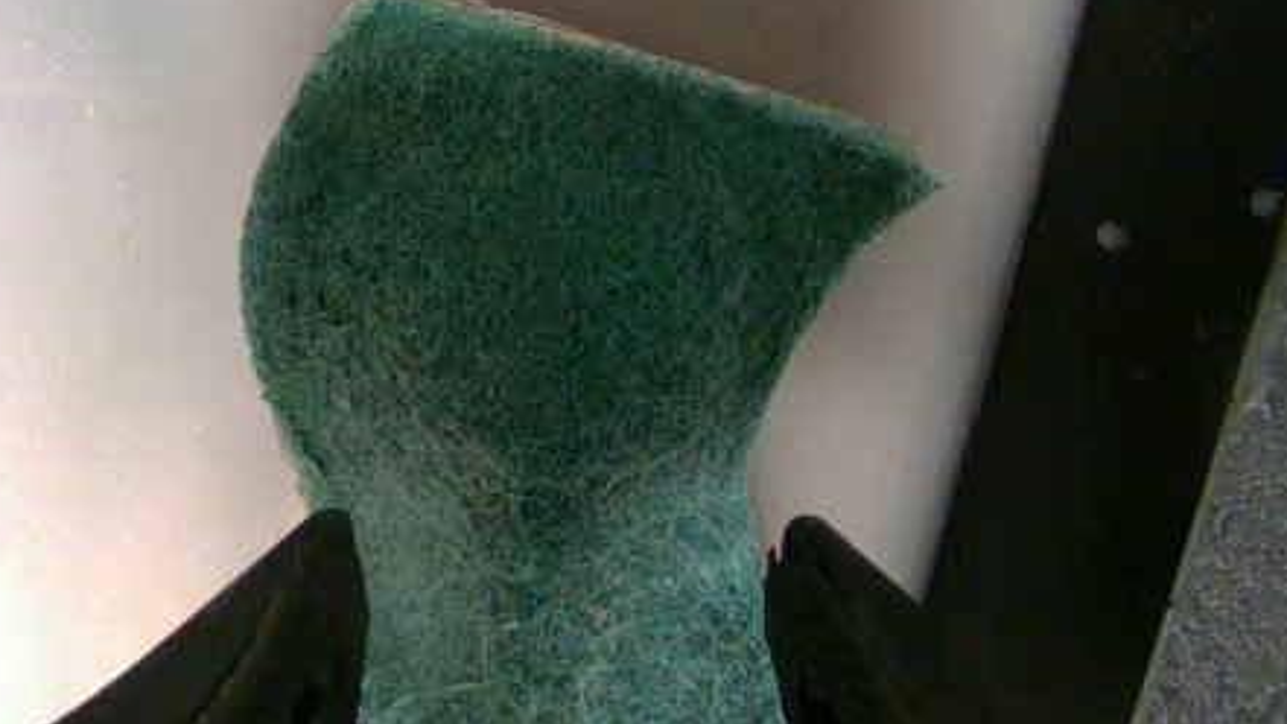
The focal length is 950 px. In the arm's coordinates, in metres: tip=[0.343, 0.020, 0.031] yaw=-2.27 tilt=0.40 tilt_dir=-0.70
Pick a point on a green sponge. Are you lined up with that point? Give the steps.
Green sponge: at (555, 229)
Spot straight below the gripper: (559, 522)
Error right in the image ≈ -0.001 m
Error up in the image ≈ 0.033 m
Image right, in the arm's axes = (cos(yaw), sin(yaw)) = (cos(-2.27), sin(-2.27)) = (-0.644, -0.765)
Image up, in the arm's axes = (-sin(yaw), cos(yaw)) = (0.765, -0.644)
Move = error right × image right + error up × image up = -0.001 × (-0.644, -0.765) + 0.033 × (0.765, -0.644) = (0.026, -0.020) m
Goal = tip + move = (0.343, 0.020) + (0.026, -0.020) = (0.369, 0.000) m
Distance to move = √(0.026² + (-0.020)²) = 0.033 m
Lined up (within 0.02 m)? 0.033 ≥ 0.02, so no
